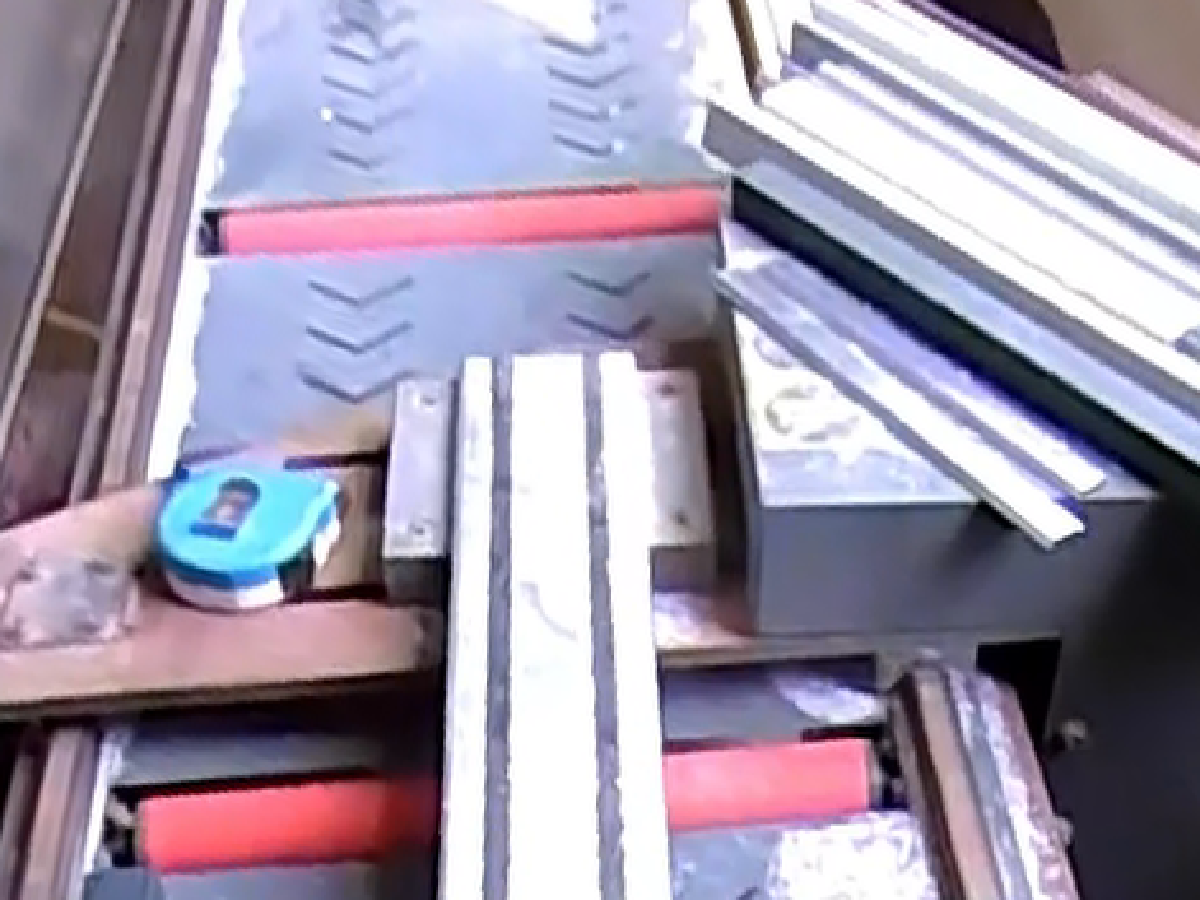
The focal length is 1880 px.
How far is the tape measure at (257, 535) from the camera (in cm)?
82.1
